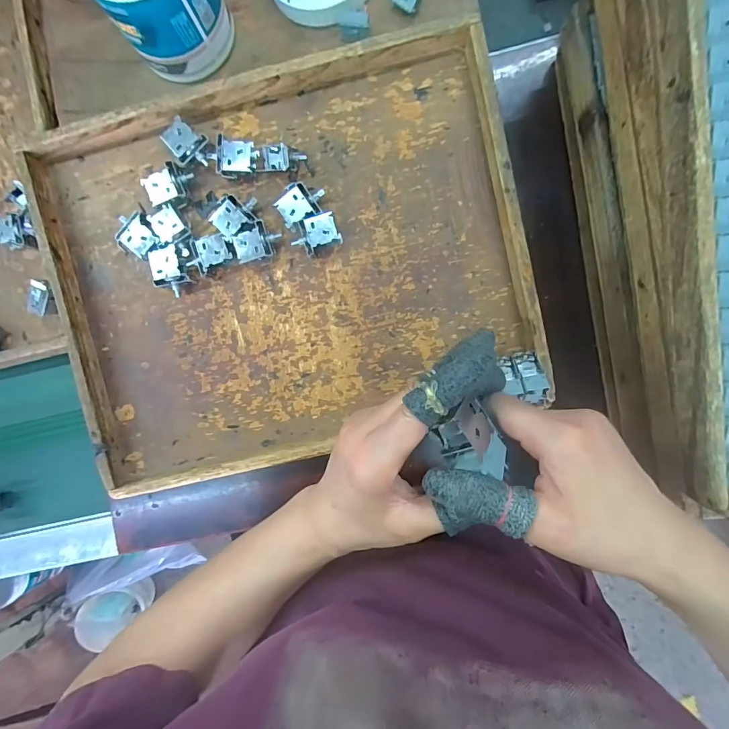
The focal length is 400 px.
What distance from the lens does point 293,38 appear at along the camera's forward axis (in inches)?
17.49

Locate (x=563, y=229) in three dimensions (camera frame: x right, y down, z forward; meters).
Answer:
(0.236, -0.160, 0.469)

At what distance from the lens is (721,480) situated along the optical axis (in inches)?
10.03

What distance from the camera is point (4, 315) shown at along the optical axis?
0.490m

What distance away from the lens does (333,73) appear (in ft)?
1.320

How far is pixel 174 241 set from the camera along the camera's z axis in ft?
1.391

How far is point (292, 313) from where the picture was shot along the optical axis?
445 mm

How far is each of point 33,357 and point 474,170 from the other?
54.2cm

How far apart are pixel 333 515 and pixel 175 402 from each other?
0.958 ft

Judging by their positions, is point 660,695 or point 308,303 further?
point 308,303

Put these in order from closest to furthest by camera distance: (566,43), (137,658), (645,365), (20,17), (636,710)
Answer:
(636,710), (137,658), (645,365), (566,43), (20,17)

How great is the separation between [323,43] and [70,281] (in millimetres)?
383

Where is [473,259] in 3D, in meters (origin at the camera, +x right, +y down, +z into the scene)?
(0.118, -0.113, 0.427)

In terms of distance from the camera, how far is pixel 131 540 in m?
0.477

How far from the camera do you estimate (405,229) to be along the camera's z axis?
0.429 metres

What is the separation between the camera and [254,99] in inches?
16.35

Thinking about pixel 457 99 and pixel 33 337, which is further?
pixel 33 337

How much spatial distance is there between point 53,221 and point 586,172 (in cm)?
56.0

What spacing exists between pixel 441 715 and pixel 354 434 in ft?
0.440

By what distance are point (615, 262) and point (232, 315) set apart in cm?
39.6

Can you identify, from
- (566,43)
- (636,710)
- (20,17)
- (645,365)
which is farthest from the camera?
(20,17)

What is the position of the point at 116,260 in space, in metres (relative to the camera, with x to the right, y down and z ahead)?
(-0.280, -0.117, 0.447)

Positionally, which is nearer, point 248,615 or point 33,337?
point 248,615
